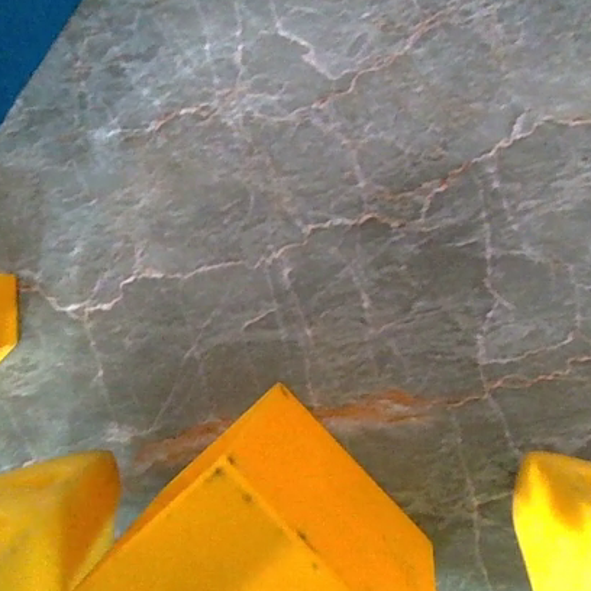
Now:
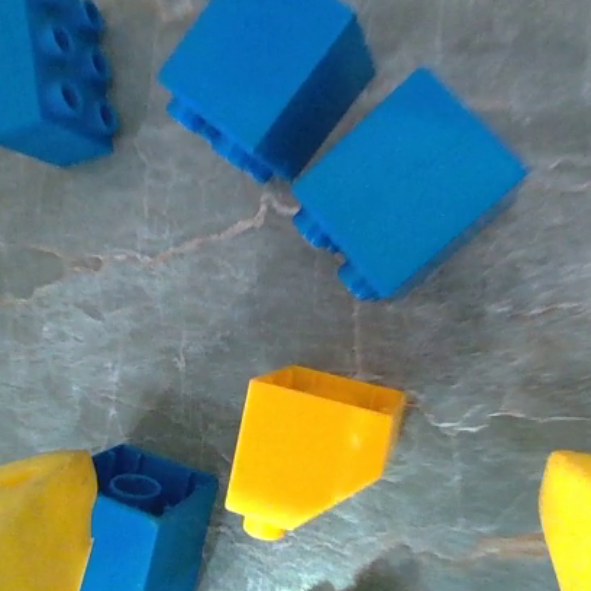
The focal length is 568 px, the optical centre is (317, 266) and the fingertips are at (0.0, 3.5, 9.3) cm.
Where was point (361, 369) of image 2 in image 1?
out of view
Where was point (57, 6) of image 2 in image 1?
out of view
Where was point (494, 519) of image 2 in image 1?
[154, 417]
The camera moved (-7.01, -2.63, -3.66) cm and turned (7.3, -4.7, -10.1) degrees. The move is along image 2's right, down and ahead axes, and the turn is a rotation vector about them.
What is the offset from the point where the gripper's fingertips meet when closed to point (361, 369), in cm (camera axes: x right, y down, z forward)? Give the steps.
In image 1: out of view, so can't triangulate
Estimated depth ≈ 14.8 cm
Right of the camera = (x - centre x) * depth / focal length = (361 - 317) * 14.8 / 568 = 1.1 cm
Down from the camera = (y - centre y) * depth / focal length = (369 - 266) * 14.8 / 568 = 2.7 cm
From the fingertips = (right, down, depth) - fingertips = (1.1, 2.7, 14.8) - (0.0, 3.5, 9.3) = (1.1, -0.8, 5.5) cm
Is that point where the fingertips would close? no
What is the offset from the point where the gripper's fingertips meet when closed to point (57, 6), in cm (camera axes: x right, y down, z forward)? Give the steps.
In image 1: out of view, so can't triangulate
Estimated depth ≈ 15.3 cm
Right of the camera = (x - centre x) * depth / focal length = (57 - 317) * 15.3 / 568 = -7.0 cm
Down from the camera = (y - centre y) * depth / focal length = (6 - 266) * 15.3 / 568 = -7.0 cm
From the fingertips = (right, down, depth) - fingertips = (-7.0, -7.0, 15.3) - (0.0, 3.5, 9.3) = (-7.0, -10.5, 6.0) cm
Is that point where the fingertips would close? no
